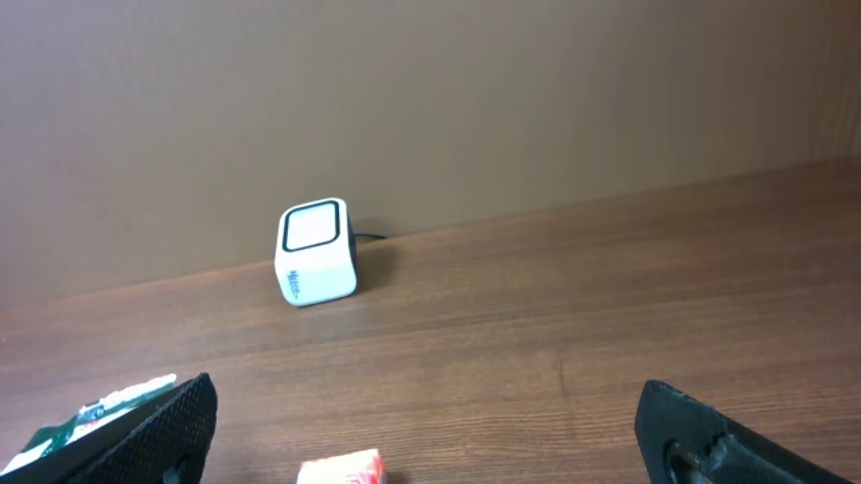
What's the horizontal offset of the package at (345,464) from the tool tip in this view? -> Left 5.2 centimetres.
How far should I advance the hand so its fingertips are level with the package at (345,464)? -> 11.9 centimetres.
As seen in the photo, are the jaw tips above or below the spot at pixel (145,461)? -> Above.
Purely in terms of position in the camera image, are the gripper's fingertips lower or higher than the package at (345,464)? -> Higher.
